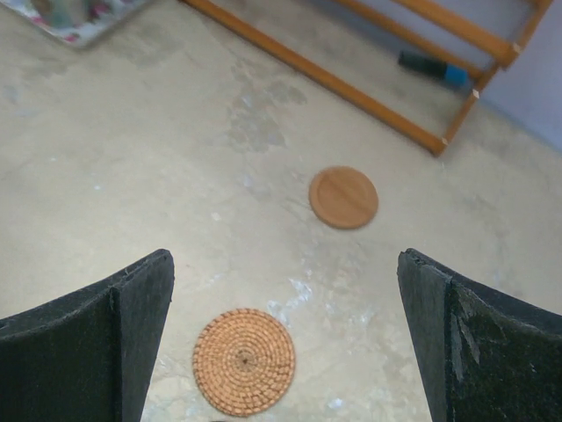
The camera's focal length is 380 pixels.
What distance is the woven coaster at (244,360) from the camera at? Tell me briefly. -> In this image, the depth of the woven coaster at (244,360) is roughly 40cm.
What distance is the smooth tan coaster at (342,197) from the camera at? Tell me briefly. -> In this image, the depth of the smooth tan coaster at (342,197) is roughly 50cm.
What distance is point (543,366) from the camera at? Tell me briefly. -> In this image, the depth of point (543,366) is roughly 6cm.
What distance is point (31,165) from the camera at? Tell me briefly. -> In this image, the depth of point (31,165) is roughly 48cm.
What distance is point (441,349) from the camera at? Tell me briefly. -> In this image, the depth of point (441,349) is roughly 11cm.
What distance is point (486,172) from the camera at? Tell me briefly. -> In this image, the depth of point (486,172) is roughly 54cm.
